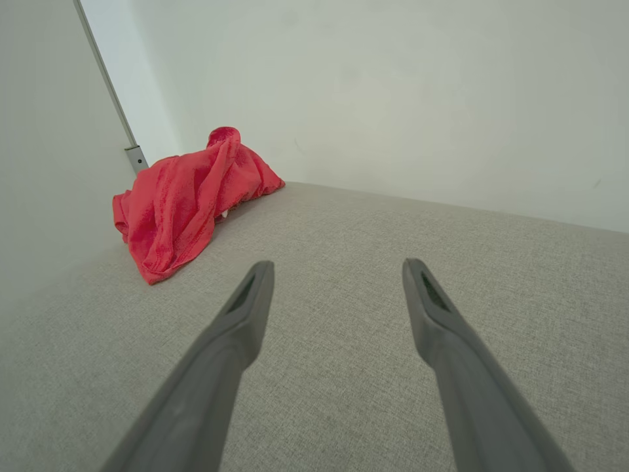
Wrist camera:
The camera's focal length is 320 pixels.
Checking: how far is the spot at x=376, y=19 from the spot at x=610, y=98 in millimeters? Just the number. 357
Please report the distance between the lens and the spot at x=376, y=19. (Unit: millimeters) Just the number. 508
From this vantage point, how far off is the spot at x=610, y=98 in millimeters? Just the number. 353
